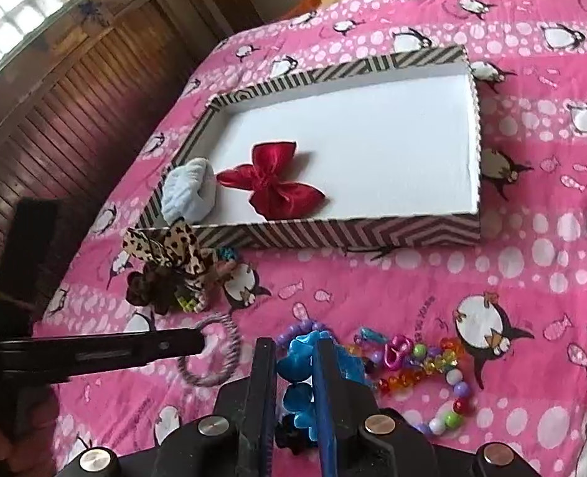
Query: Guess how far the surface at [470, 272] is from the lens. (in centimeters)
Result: ~23.9 centimeters.
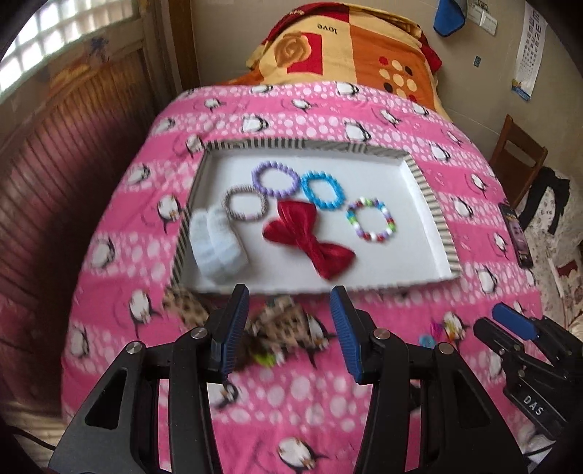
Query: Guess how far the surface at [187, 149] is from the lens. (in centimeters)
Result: ~33.6 centimeters.
